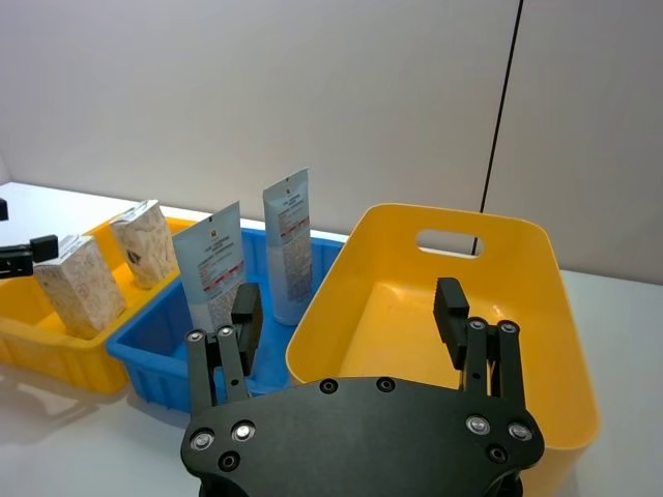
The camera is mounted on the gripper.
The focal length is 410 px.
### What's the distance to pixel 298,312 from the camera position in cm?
Along the camera's viewing axis, pixel 298,312 is 45.8 centimetres out.

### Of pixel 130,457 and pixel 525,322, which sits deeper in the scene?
Of pixel 130,457 and pixel 525,322, the more distant from the viewpoint is pixel 525,322.

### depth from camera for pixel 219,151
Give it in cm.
Pixel 219,151 is at a depth of 67.5 centimetres.

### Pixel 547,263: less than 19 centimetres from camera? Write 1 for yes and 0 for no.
0

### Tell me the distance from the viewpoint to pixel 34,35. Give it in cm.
From where the picture was taken, pixel 34,35 is about 66.2 centimetres away.

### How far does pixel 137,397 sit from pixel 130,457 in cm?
The straight-line distance between pixel 130,457 and pixel 137,397 is 6.0 centimetres.

